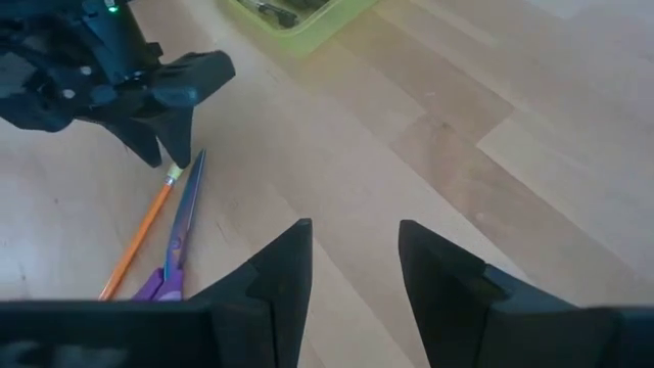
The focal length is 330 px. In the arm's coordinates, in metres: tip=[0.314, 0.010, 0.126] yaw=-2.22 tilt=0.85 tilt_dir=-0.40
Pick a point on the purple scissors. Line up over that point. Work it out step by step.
Purple scissors: pixel (161, 287)
Going straight down, the gripper lands at: (396, 294)
Error right in the picture ~ -0.179 m
Error up in the picture ~ 0.009 m
Picture right, in the arm's axes = (cos(yaw), sin(yaw)) = (cos(-2.22), sin(-2.22)) = (-0.605, -0.797)
Picture up, in the arm's axes = (-sin(yaw), cos(yaw)) = (0.797, -0.605)
Move = error right * picture right + error up * picture up = -0.179 * (-0.605, -0.797) + 0.009 * (0.797, -0.605) = (0.115, 0.137) m
Target = tip + move = (0.314, 0.010) + (0.115, 0.137) = (0.429, 0.147) m
Length of the move = sqrt(0.115**2 + 0.137**2) = 0.179 m
Lined up before the move (within 0.02 m)? 0.179 >= 0.02, so no
